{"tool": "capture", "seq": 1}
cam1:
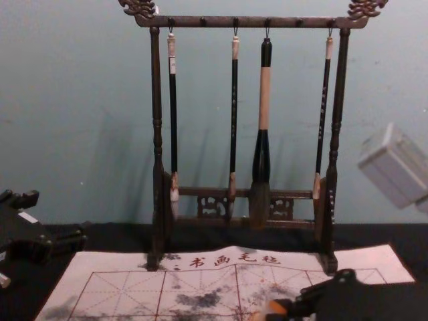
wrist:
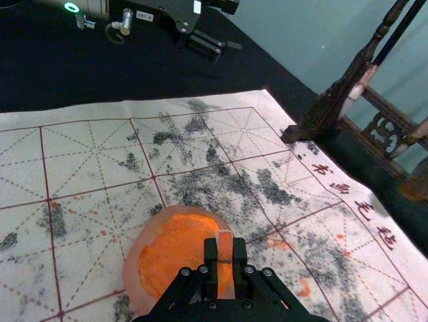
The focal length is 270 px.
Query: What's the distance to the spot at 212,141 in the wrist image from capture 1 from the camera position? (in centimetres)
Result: 34.9 cm
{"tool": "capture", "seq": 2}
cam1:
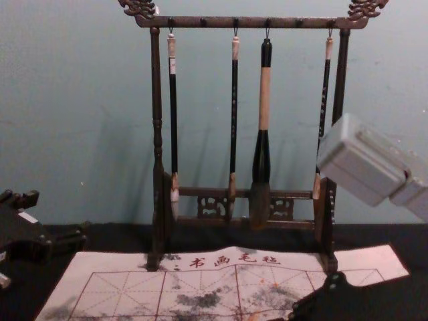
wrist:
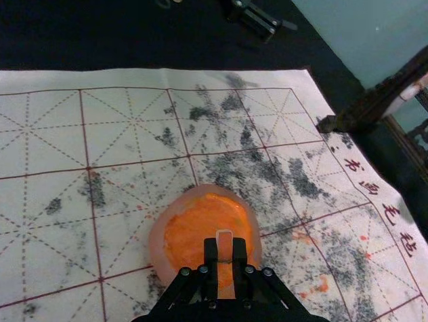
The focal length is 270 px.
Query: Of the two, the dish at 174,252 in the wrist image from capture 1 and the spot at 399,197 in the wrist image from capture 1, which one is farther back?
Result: the spot at 399,197 in the wrist image from capture 1
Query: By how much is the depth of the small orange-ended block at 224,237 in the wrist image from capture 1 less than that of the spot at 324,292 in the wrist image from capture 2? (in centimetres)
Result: 8.1 cm
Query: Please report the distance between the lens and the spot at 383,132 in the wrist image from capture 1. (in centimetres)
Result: 30.8 cm
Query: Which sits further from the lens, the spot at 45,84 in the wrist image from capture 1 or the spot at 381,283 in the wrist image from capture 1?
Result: the spot at 45,84 in the wrist image from capture 1
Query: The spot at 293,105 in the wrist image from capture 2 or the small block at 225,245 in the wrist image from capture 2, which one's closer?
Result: the small block at 225,245 in the wrist image from capture 2
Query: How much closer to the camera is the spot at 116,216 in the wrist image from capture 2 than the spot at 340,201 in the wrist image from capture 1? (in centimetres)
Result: 8.4 cm
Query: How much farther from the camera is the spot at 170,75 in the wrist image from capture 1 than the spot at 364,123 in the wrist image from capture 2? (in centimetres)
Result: 7.0 cm
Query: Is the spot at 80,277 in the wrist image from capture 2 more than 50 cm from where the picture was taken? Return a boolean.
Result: false
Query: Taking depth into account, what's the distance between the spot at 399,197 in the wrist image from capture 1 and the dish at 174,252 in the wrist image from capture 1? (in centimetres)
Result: 30.7 cm
